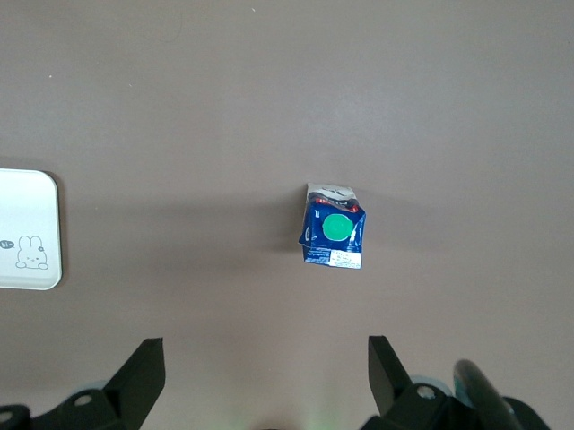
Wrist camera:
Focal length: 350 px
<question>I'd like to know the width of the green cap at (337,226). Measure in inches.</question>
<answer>Roughly 1.4 inches.</answer>
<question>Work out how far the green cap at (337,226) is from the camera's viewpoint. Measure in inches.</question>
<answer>Roughly 16.2 inches.</answer>
